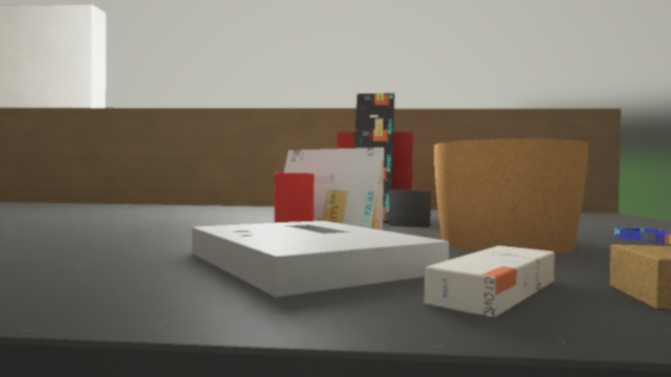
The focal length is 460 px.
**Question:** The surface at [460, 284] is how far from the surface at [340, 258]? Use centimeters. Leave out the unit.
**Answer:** 7.3

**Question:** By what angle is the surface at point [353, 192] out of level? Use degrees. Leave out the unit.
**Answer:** 72

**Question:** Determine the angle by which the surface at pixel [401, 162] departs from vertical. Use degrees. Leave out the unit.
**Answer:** 0

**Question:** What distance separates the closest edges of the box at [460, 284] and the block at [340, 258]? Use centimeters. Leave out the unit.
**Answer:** 2.6

